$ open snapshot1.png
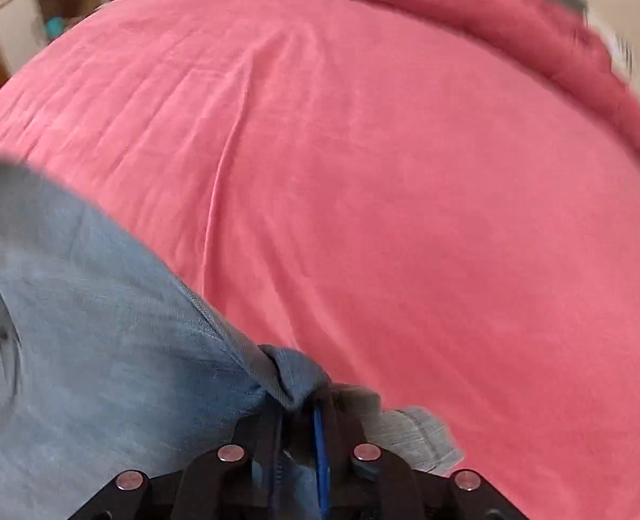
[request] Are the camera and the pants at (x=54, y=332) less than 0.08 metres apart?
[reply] No.
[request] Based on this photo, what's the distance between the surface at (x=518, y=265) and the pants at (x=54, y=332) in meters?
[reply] 0.364
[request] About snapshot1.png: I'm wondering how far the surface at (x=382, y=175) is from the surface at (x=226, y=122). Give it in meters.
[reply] 0.149
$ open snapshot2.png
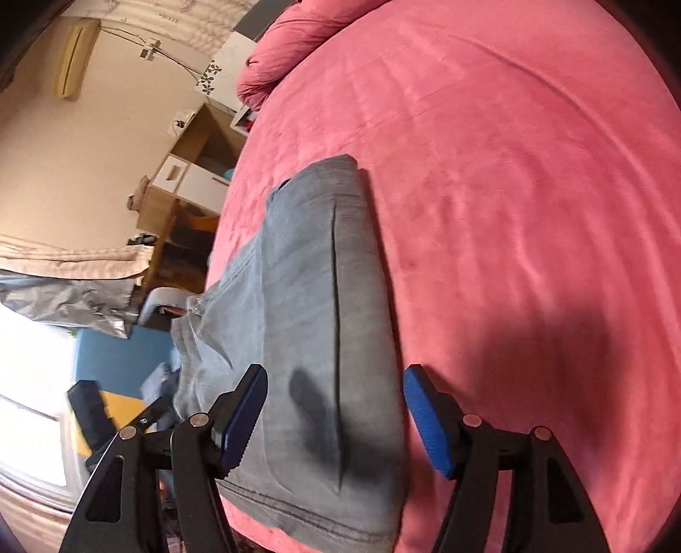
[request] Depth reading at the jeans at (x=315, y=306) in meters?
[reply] 0.134
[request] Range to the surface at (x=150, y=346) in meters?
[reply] 1.096
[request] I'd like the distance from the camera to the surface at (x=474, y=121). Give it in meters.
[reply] 0.112
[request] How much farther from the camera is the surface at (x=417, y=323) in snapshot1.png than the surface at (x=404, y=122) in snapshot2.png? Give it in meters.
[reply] 0.071
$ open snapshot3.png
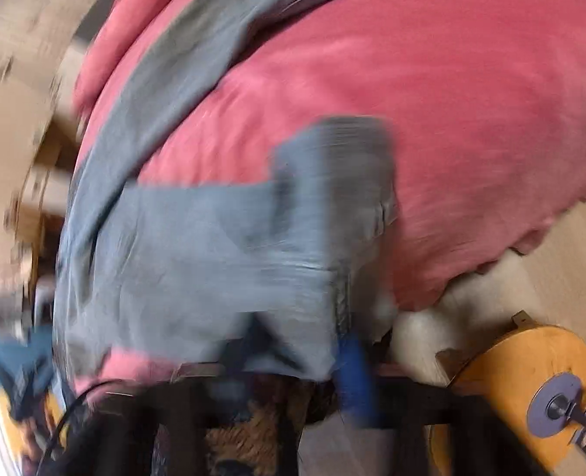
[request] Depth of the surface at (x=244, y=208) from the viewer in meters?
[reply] 0.121
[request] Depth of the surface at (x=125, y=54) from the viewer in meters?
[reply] 0.649
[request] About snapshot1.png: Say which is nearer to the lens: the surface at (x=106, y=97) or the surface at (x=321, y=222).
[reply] surface at (x=321, y=222)
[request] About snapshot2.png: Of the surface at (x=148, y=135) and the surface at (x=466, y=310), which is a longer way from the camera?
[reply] surface at (x=148, y=135)
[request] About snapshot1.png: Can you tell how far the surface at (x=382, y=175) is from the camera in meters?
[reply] 0.281
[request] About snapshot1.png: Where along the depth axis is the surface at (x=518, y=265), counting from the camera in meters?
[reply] 0.268
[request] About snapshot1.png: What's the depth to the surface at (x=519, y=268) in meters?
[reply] 0.267
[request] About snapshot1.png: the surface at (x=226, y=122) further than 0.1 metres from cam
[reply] Yes.
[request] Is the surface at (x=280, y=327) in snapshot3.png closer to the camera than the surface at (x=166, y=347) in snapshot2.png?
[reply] Yes.
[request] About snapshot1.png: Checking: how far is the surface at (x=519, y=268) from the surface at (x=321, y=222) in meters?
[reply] 0.188
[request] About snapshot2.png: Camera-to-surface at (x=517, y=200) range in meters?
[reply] 0.090
